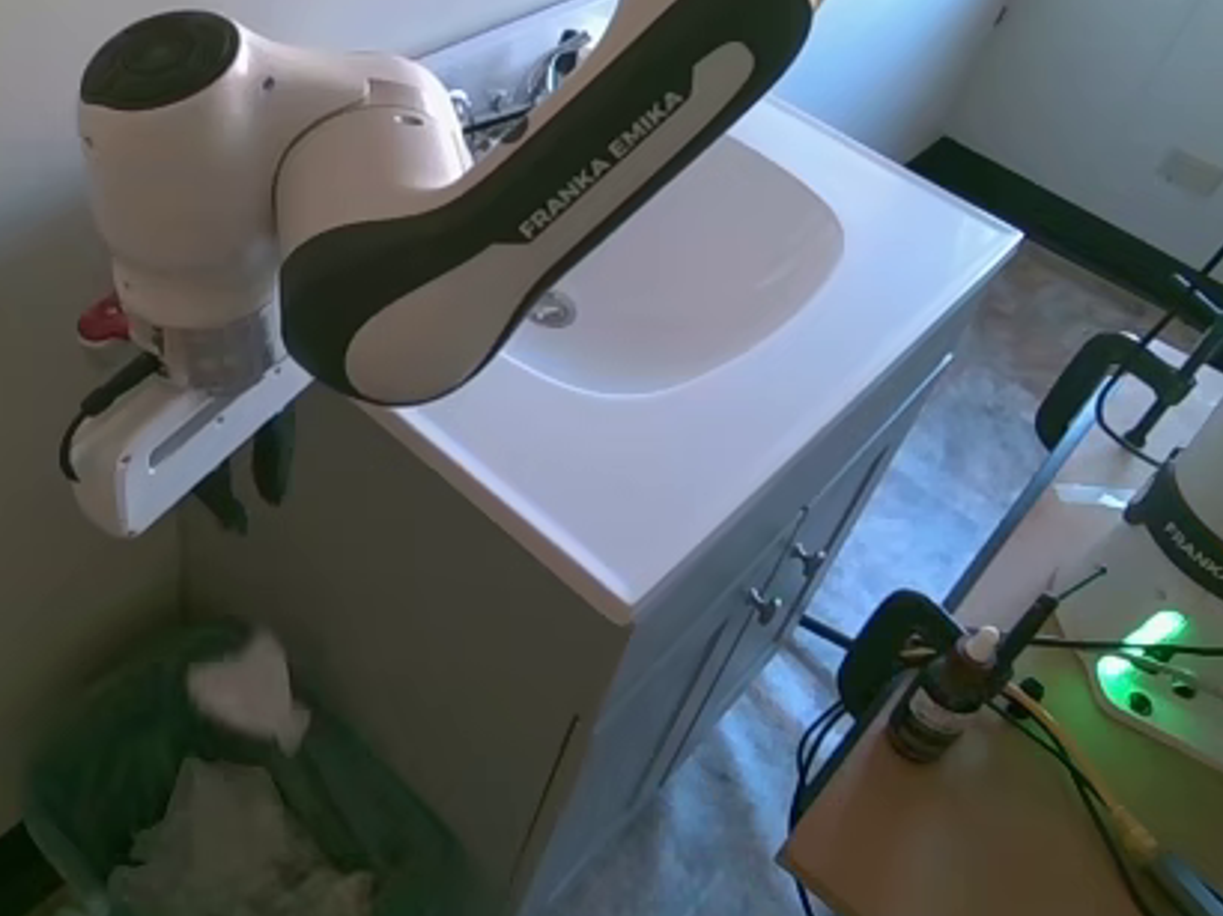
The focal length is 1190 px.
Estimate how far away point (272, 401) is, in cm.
68.8
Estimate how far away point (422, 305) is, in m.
0.480
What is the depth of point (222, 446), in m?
0.667
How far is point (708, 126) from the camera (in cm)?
47.3
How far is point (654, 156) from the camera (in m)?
0.474
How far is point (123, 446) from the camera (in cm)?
59.5
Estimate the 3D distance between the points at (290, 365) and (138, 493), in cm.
11.5
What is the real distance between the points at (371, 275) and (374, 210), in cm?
3.3
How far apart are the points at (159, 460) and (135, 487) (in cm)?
1.8
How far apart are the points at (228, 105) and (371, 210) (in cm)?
7.7
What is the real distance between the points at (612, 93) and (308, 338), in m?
0.159
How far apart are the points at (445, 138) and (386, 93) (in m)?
0.034
